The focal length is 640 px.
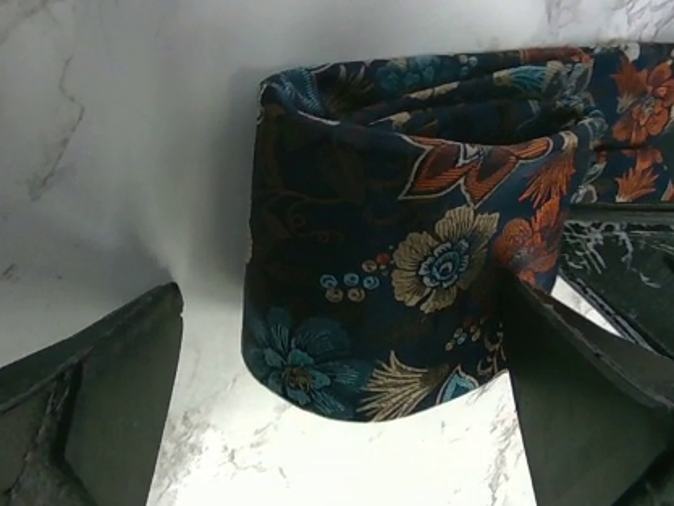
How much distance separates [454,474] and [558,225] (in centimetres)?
15.2

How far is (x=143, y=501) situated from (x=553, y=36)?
169 mm

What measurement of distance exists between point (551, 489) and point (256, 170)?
0.274 ft

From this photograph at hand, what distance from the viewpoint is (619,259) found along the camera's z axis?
0.17 m

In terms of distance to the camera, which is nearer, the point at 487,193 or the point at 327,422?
the point at 487,193

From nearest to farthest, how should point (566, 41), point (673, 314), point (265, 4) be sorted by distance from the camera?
point (265, 4) → point (673, 314) → point (566, 41)

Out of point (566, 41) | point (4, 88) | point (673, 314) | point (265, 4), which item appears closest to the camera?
point (4, 88)

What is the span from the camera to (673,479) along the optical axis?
0.07m

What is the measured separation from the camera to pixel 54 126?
0.402 ft

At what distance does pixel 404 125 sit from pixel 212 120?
4.7 cm

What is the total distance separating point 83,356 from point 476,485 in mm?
224

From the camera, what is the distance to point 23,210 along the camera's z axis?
4.96 inches

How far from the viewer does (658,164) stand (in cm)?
23.2

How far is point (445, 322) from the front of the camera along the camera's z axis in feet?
0.45

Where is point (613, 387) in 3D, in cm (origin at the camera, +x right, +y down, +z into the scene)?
(3.8, 1.9, 8.8)

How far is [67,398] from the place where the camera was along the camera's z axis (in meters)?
0.09

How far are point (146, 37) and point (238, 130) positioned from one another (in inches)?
1.15

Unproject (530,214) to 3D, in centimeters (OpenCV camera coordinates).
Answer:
(4.2, -0.9, 13.7)

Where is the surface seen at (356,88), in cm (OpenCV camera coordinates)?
(0.5, -4.0, 15.3)

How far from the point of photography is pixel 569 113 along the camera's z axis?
17.7 cm

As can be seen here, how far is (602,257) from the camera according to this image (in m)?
0.17

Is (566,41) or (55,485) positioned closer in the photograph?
(55,485)

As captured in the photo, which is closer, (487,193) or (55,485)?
(55,485)
